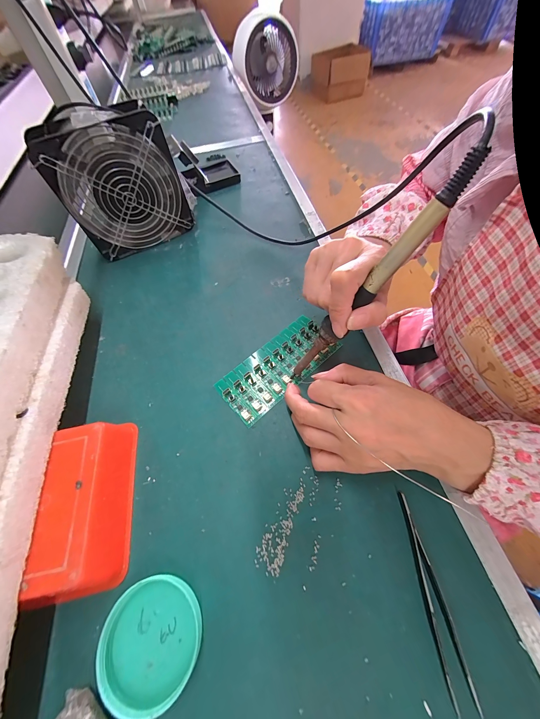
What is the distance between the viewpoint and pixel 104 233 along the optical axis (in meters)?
0.36

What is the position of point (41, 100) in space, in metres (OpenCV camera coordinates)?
(-0.608, -0.691, 0.667)

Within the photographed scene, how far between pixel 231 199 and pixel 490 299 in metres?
0.43

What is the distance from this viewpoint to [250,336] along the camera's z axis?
0.30 metres

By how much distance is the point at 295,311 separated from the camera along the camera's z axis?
12.51 inches

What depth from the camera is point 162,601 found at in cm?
18.7

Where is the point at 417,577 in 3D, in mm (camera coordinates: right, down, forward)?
(108, 160, 184)

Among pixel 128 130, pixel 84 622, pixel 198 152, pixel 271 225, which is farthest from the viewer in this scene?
pixel 198 152

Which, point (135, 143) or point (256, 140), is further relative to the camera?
point (256, 140)

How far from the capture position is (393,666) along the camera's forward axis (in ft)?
0.54

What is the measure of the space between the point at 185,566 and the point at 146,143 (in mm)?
453

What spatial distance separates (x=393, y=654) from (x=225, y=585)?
0.12 meters

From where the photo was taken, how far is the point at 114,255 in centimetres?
38.5

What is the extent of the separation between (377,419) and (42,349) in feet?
0.96

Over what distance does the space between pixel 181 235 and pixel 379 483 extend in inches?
17.20

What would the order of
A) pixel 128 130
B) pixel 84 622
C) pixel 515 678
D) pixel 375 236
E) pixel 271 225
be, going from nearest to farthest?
1. pixel 515 678
2. pixel 84 622
3. pixel 375 236
4. pixel 128 130
5. pixel 271 225

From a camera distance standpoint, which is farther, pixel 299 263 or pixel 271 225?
pixel 271 225

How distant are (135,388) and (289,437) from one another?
0.583 ft

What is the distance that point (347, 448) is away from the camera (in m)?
0.19

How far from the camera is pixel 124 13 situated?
1.66 m

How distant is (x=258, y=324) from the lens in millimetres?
313

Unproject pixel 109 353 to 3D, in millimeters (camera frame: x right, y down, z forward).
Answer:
(-194, -7, 302)

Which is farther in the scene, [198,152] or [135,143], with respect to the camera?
[198,152]
